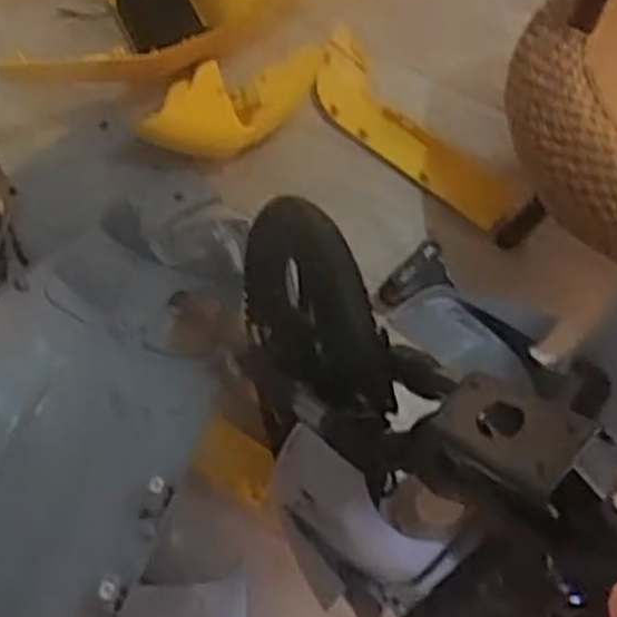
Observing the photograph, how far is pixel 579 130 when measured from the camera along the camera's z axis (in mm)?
1113

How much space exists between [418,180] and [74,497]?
0.76m

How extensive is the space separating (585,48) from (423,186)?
363 millimetres

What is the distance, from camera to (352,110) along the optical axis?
4.644 ft

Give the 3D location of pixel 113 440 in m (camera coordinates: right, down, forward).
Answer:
(-0.234, 0.157, 1.054)

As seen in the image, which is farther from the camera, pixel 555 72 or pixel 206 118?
pixel 206 118

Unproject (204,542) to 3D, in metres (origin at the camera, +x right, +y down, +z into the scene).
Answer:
(-0.130, 0.288, 1.115)

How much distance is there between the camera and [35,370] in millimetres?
1078

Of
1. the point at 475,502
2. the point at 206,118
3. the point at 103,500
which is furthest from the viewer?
the point at 206,118

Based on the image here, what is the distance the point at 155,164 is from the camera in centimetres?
133.9

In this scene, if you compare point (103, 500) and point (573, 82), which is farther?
point (573, 82)

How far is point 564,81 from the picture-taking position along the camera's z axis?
3.746ft

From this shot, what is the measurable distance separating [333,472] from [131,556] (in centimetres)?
40.6

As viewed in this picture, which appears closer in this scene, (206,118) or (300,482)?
(300,482)

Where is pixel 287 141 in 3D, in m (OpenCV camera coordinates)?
(-0.033, -0.269, 1.394)

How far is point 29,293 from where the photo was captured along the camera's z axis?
112.4 centimetres

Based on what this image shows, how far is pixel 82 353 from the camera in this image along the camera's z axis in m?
1.11

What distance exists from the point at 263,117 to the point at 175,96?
159 millimetres

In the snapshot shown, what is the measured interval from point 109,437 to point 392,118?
2.306 feet

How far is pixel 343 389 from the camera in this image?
1.06m

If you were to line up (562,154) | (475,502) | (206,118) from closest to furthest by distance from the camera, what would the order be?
1. (475,502)
2. (562,154)
3. (206,118)

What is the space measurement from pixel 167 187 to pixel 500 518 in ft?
2.62

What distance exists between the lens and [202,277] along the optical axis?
4.220ft
